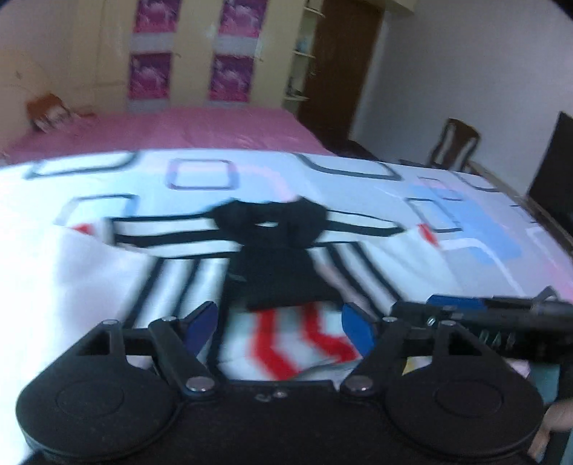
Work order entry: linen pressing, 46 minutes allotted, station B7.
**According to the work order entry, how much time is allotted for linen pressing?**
The time allotted for linen pressing is 46 minutes.

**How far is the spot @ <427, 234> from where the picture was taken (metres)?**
0.369

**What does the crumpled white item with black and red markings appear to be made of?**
Soft woven fabric

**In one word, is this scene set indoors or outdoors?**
Indoors

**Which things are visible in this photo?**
A crumpled white, black and red item, a pale surface with dark outlined shapes, a pink covering, curtains, a chair and black gripper parts are visible.

